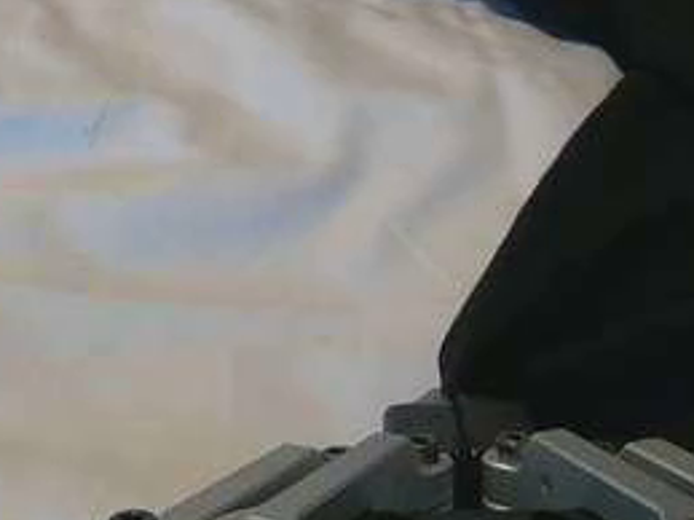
(1) Which is further into the scene, pixel (631,258) or pixel (376,148)?
Solution: pixel (376,148)
(2) Give the 3D distance separating pixel (478,280) and pixel (226,250). Measure in inches. No need to be exact.
Solution: approx. 3 inches
(3) Give an estimate of the distance between pixel (631,258) and pixel (526,52). Measure in inches. No need to be exact.
Solution: approx. 6 inches
(4) Please determine whether pixel (526,52) is closer to the camera than pixel (226,250).
Solution: no
(5) Compare pixel (405,25) with pixel (478,280): which one is closer to the camera?
Solution: pixel (478,280)
(6) What's the depth of pixel (25,497) in this frame? Measure in inches. No need to be exact.
Solution: approx. 10 inches
(7) Distance between pixel (405,25) and pixel (25,497) please
Measure in inches. No need to be exact.
Solution: approx. 11 inches
